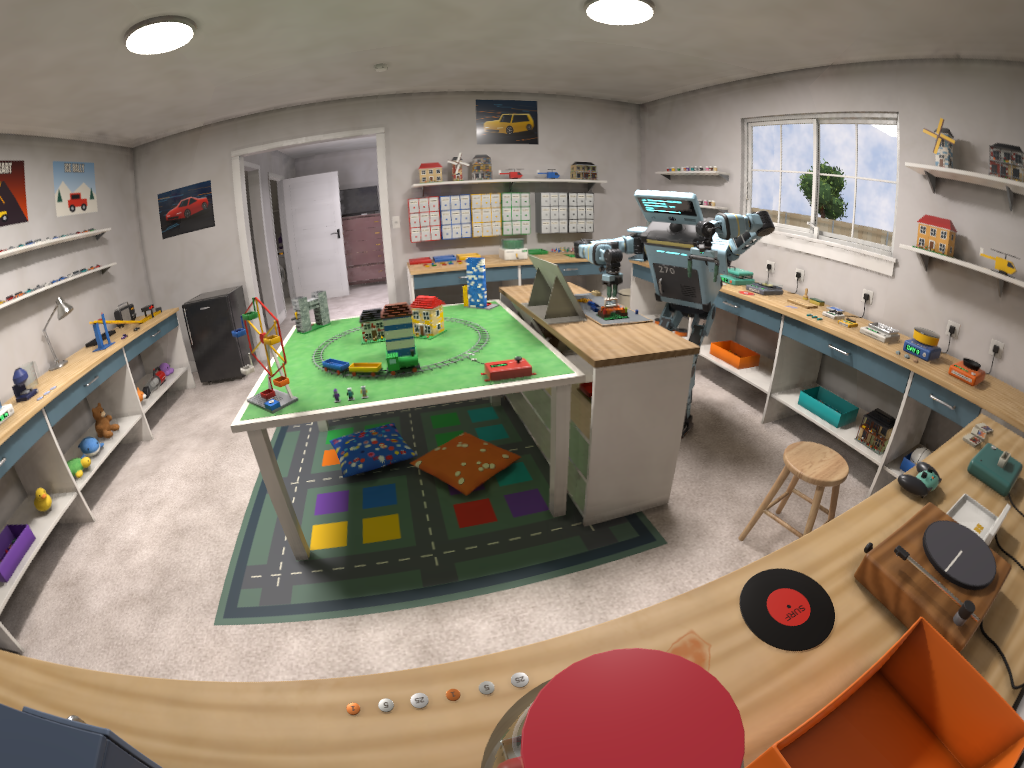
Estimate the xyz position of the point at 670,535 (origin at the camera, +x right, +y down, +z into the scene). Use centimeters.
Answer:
(69.0, 65.9, 175.1)

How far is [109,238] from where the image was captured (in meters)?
2.543

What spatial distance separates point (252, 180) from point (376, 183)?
2.950 metres

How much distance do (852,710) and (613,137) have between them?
15.882 ft

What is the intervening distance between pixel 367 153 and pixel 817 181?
692.8 cm

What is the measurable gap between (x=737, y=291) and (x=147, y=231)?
5.190m

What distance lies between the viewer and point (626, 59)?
252.9 cm

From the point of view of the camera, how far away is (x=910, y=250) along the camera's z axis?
1.548 metres

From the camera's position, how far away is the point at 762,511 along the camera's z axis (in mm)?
1572

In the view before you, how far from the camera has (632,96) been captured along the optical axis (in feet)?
11.974

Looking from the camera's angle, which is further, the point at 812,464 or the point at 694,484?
the point at 694,484

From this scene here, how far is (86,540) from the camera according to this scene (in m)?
1.503

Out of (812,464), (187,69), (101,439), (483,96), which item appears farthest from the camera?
(483,96)

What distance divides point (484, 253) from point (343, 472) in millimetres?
2792

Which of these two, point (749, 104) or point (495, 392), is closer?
point (495, 392)

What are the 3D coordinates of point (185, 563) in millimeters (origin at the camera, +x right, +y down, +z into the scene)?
(-1512, 831, 1523)

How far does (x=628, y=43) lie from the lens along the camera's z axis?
7.200ft

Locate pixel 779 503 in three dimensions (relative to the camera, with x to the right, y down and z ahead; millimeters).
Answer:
(1329, 594, 1851)

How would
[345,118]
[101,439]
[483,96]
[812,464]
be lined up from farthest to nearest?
[483,96], [345,118], [101,439], [812,464]

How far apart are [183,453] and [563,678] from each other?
3.148 m

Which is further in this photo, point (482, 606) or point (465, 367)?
point (465, 367)

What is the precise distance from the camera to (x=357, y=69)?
250.1 centimetres

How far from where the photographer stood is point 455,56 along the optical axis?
2495mm
